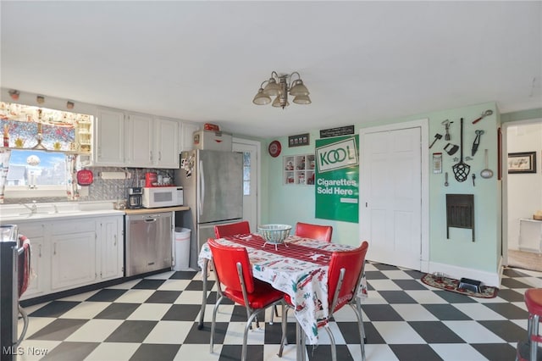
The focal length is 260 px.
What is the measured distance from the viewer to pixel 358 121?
4285 millimetres

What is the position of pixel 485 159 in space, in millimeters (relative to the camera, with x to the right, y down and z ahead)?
(2667, -258, 3277)

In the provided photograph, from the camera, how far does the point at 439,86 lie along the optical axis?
8.88 ft

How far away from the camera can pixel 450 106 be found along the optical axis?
11.2 ft

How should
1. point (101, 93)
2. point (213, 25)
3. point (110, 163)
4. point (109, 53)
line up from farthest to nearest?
point (110, 163) > point (101, 93) > point (109, 53) > point (213, 25)

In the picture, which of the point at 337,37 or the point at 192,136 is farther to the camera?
the point at 192,136

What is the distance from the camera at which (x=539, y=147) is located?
4688 millimetres

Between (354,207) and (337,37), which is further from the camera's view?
(354,207)

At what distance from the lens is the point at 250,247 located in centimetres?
219

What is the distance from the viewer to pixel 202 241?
3963mm

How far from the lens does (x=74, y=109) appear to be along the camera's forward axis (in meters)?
3.25

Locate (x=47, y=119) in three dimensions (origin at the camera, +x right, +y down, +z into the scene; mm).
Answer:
(-2747, -743, 3236)

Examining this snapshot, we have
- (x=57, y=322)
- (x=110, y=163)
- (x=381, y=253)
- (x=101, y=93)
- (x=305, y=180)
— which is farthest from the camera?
(x=305, y=180)

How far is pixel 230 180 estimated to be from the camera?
4309 mm

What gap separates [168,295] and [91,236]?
3.87 ft

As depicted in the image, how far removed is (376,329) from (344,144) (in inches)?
119

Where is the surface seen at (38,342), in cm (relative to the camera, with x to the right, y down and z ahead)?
(-187, 130, 212)

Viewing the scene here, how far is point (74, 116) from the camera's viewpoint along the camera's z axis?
344 centimetres

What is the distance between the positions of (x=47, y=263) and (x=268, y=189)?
13.0ft

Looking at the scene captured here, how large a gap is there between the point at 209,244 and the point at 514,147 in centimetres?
598

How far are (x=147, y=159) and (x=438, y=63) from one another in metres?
3.65

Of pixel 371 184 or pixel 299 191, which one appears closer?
pixel 371 184

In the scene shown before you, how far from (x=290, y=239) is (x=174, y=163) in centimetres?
249
